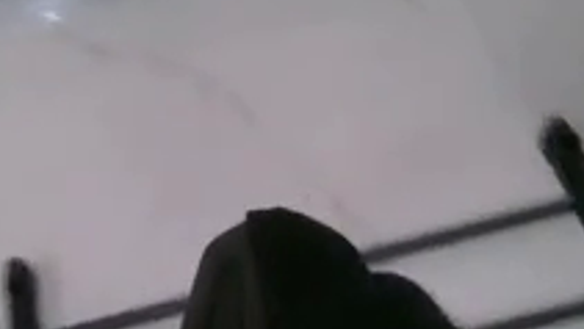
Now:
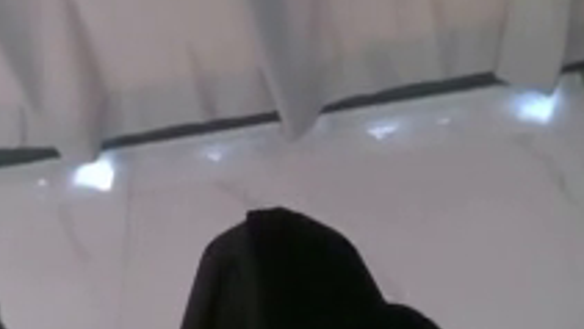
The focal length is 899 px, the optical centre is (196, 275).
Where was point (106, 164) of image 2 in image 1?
out of view
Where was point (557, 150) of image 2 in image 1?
out of view
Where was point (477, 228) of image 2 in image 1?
[324, 45]
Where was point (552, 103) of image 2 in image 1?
out of view
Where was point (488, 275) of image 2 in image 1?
[340, 85]
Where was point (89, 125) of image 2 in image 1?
out of view
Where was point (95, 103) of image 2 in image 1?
out of view
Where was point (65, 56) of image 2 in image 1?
out of view
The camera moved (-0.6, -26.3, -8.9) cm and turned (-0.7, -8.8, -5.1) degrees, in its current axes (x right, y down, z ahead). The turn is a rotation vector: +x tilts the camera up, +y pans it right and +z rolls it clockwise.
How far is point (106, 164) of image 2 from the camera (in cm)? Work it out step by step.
Match in image 1: out of view, so can't triangulate
Depth by eye ≈ 164.1 cm
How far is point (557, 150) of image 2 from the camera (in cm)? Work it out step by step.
Match in image 1: out of view, so can't triangulate
Depth by eye ≈ 143.4 cm
